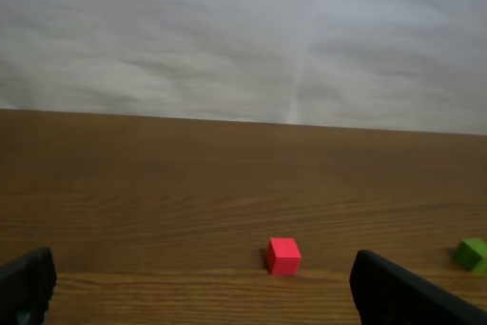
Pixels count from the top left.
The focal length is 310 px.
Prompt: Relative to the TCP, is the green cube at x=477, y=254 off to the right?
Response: yes

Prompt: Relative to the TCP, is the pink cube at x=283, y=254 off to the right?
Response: yes

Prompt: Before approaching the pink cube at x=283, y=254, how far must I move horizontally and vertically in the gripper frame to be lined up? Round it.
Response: The gripper should go 7 cm right and 15 cm down.

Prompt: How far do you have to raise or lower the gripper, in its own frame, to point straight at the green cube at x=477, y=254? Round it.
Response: Shift 18 cm down.

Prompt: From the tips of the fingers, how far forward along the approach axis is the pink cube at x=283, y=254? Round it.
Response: About 16 cm, forward only.

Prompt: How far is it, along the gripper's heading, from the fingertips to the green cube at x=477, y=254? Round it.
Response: I'd say 20 cm.

